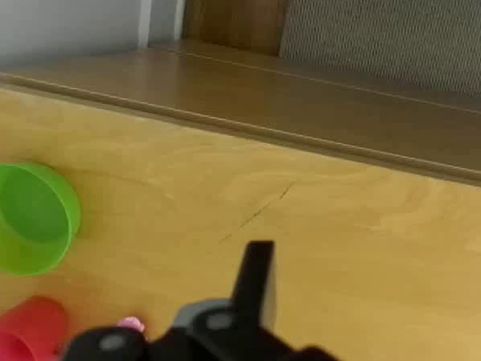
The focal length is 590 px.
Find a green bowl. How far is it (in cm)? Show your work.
Position in the image: (18, 218)
Edge pixels: (17, 163), (17, 274)
Apparent span = 274 - 163 = 111 px
Physical span ≈ 11.6 cm
Distance = focal length · physical span / apparent span = 590 · 11.6 / 111 = 61.7 cm
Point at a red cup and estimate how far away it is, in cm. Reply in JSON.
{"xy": [18, 342], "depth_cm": 63.3}
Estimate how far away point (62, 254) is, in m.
0.603
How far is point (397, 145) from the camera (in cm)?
66.4
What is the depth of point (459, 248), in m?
0.591
